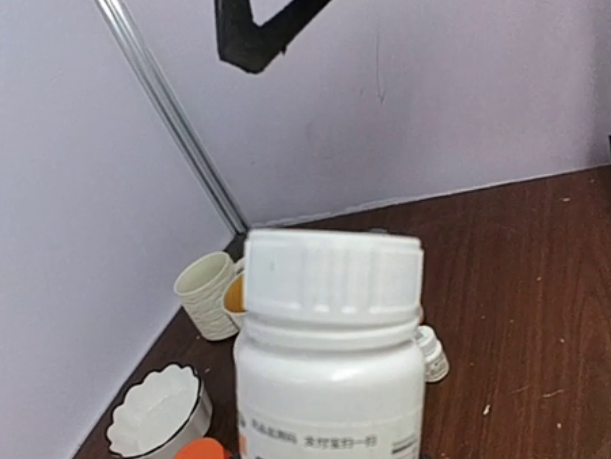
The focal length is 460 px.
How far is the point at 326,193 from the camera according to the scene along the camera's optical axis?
32.15 inches

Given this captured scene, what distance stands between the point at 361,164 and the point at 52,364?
0.576m

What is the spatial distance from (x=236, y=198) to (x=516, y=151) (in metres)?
0.537

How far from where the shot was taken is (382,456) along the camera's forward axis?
0.061 meters

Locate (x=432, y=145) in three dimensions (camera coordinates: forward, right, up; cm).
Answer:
(68.1, 19.6, 13.0)

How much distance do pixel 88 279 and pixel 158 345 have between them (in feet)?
0.489

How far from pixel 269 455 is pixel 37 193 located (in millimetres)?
668

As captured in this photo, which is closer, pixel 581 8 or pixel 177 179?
pixel 581 8

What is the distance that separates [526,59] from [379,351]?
2.027 feet

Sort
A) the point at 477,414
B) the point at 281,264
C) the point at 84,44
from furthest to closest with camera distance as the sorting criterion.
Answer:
the point at 84,44 → the point at 477,414 → the point at 281,264

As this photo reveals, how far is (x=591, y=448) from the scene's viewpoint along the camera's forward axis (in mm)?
260

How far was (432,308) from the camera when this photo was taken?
0.471m

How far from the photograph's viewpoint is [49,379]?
1.816 feet

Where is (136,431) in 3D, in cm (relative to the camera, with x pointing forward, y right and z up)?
(48.6, -20.5, -23.9)

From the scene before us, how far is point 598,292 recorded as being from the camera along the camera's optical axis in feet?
1.222

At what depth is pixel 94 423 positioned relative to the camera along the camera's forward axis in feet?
1.935

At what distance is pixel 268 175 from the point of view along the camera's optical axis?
0.846 metres

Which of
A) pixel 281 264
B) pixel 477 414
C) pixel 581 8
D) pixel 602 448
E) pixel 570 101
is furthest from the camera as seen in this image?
pixel 570 101

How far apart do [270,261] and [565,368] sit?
1.189 ft

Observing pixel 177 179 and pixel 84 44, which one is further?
pixel 177 179

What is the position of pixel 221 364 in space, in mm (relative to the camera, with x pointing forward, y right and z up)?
(560, -108, -172)

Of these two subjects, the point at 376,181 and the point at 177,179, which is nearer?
the point at 376,181

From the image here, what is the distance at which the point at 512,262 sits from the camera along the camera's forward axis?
18.40 inches
